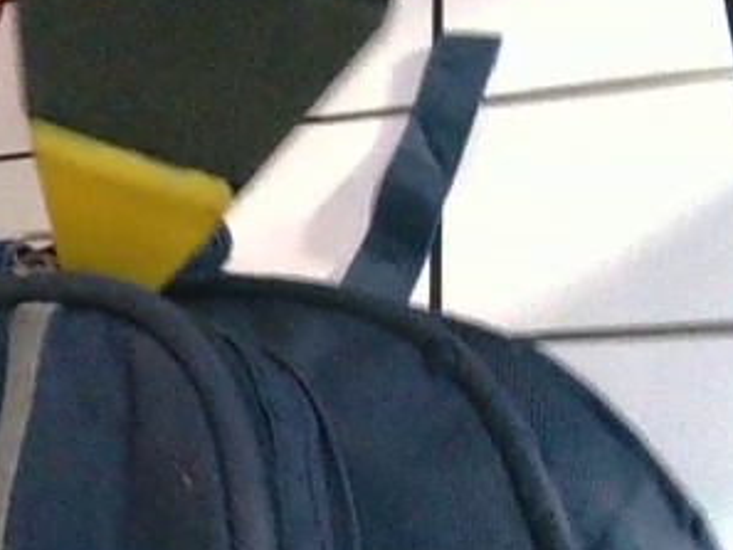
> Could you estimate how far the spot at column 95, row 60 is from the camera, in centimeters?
About 13.9 cm
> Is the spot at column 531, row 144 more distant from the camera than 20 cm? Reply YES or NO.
YES
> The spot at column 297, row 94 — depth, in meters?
About 0.143 m
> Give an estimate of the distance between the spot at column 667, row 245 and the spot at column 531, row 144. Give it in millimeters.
About 60 mm
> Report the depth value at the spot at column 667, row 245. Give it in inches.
About 12.7 in
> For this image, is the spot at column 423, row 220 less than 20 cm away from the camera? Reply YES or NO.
NO
